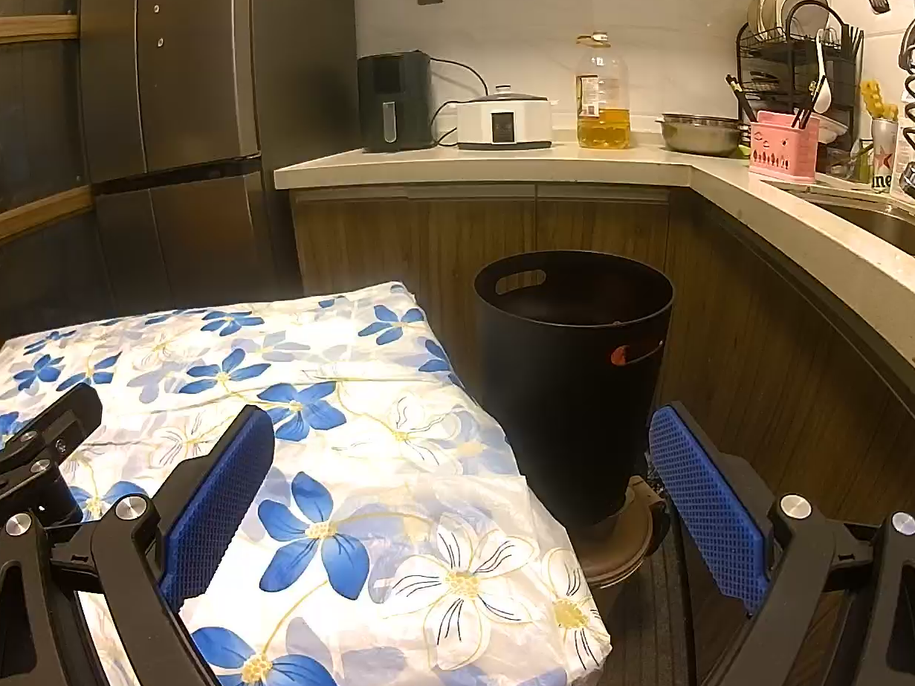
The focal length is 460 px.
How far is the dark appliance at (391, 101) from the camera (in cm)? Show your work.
True span ≈ 20.7 cm
Edge pixels: (359, 103), (429, 99)
Span in pixels = √((429 - 359)² + (103 - 99)²) = 70 px
Distance from the camera = focal length · true span / span in pixels = 460 · 20.7 / 70 = 136.0 cm
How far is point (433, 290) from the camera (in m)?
1.107
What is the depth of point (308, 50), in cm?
114.8
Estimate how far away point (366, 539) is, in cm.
27.1
